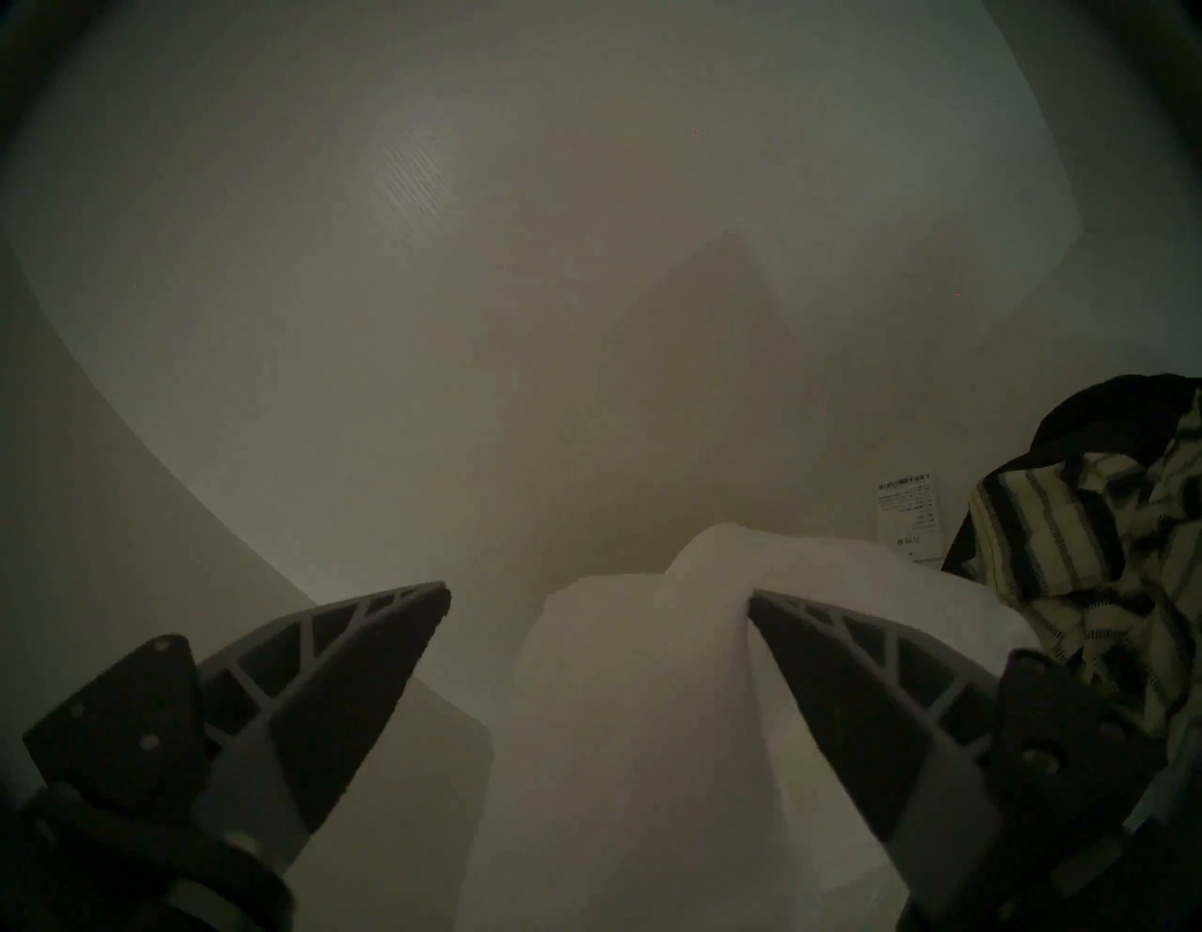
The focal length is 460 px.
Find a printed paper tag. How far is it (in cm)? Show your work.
Location: (907, 529)
Edge pixels: (876, 523), (938, 514)
Size in pixels = √((938 - 876)² + (523 - 514)²) = 63 px
Physical size ≈ 5.1 cm
Depth = focal length × physical size / size in pixels = 460 × 5.1 / 63 = 37.2 cm
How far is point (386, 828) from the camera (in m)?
0.284
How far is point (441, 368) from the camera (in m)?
0.351
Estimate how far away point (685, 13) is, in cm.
29.9
